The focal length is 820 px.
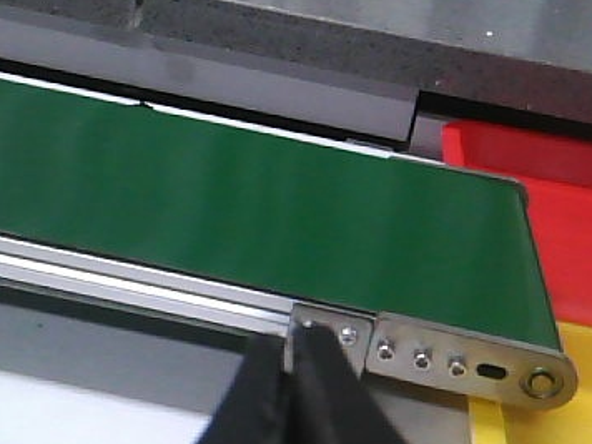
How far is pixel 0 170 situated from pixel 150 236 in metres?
0.086

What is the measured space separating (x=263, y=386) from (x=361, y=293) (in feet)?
0.808

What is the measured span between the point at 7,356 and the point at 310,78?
0.340 meters

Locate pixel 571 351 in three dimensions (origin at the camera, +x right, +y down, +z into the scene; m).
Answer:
(0.136, 0.064, 0.415)

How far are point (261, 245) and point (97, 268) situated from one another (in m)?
0.071

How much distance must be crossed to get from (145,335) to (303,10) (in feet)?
0.997

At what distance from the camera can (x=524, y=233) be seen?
407 millimetres

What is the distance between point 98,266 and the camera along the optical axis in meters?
0.333

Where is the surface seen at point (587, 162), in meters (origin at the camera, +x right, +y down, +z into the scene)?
(0.219, -0.045, 0.619)

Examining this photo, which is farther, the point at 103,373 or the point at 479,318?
the point at 103,373

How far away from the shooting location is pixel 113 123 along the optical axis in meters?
0.440

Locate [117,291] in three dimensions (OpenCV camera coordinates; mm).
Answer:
(-73, 28, 336)

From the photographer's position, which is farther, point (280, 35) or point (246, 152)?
point (280, 35)

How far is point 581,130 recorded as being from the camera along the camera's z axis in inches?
24.43

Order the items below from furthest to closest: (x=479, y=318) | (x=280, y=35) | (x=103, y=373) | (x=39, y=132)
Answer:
1. (x=280, y=35)
2. (x=39, y=132)
3. (x=103, y=373)
4. (x=479, y=318)

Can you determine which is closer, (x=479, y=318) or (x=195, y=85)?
(x=479, y=318)

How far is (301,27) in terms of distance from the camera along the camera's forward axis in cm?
59.6

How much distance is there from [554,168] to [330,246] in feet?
1.048

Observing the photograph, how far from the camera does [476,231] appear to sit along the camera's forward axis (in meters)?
0.401

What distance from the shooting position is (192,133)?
445 millimetres

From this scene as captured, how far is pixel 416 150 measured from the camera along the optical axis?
650 mm

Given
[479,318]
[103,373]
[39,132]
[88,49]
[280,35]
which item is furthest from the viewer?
[88,49]

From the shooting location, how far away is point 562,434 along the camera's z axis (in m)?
0.386
